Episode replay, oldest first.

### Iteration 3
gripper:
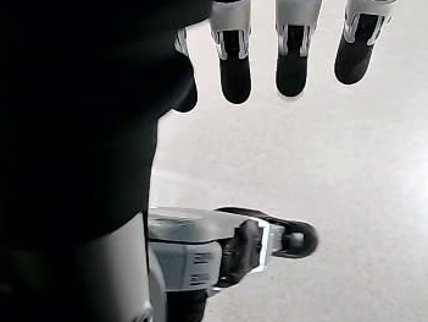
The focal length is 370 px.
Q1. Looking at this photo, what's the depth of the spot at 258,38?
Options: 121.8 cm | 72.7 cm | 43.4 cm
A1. 72.7 cm


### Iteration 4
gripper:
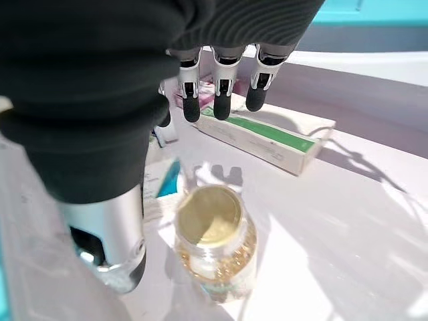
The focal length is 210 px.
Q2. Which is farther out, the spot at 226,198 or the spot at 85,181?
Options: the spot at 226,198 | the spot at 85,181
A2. the spot at 226,198

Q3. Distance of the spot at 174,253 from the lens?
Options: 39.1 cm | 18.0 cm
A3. 18.0 cm

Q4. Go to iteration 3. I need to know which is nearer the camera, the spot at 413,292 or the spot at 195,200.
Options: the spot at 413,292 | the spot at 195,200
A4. the spot at 413,292

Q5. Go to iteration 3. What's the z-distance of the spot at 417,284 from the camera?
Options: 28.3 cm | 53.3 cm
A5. 53.3 cm

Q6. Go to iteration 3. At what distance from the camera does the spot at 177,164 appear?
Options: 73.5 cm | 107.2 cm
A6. 73.5 cm

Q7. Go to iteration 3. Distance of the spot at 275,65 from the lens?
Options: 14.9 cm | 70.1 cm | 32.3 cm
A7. 70.1 cm

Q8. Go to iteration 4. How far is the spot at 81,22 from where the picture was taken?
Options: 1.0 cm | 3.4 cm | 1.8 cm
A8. 3.4 cm

